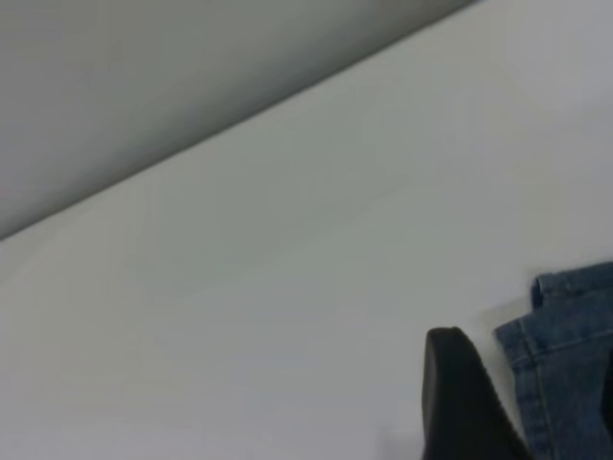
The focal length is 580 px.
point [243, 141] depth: 496 mm
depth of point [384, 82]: 470 mm
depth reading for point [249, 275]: 449 mm
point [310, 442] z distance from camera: 393 mm
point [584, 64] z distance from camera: 423 mm
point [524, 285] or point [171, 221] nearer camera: point [524, 285]
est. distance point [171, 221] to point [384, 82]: 208 mm
